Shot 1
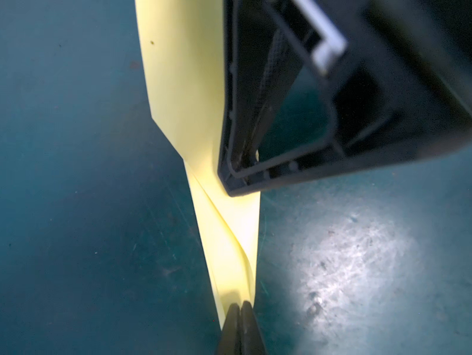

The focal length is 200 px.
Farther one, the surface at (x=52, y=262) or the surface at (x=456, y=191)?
surface at (x=52, y=262)
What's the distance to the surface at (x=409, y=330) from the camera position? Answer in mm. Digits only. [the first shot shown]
90
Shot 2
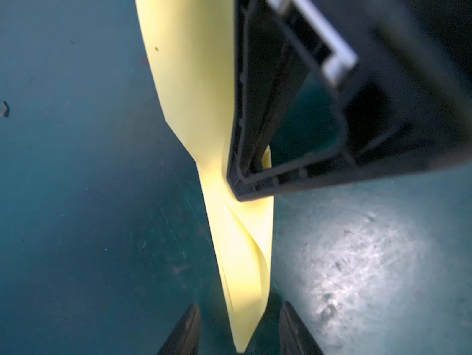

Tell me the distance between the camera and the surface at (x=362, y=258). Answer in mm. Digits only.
92
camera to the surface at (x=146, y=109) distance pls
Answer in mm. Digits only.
117
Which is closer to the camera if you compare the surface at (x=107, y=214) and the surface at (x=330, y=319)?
surface at (x=330, y=319)
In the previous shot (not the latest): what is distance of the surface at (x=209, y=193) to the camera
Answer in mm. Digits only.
105
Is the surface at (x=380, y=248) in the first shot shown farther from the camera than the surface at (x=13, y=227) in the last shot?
No.
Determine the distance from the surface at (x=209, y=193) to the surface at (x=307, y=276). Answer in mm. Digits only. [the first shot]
64
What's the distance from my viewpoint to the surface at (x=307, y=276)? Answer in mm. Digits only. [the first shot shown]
98
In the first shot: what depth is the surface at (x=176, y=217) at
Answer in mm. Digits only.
108
